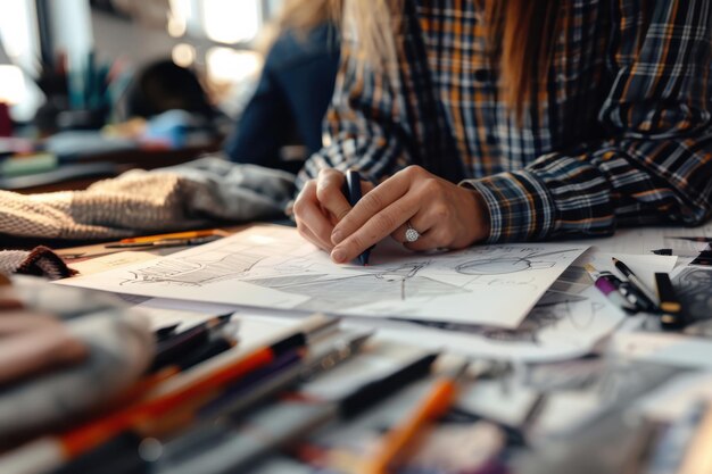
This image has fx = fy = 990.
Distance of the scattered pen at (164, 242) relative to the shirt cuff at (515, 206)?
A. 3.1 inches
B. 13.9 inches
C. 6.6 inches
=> B
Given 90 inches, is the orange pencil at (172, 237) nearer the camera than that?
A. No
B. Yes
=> B
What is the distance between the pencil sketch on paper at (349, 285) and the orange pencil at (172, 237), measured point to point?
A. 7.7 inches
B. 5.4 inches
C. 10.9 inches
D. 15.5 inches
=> C
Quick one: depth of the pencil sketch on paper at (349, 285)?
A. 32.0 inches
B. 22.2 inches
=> A
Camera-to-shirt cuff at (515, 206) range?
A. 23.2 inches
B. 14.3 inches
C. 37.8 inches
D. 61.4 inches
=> C
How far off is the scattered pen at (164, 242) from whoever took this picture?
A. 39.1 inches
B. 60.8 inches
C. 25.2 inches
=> A
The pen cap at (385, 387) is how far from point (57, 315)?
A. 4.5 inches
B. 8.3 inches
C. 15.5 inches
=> B
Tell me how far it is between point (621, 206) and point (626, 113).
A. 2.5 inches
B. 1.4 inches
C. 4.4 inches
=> C
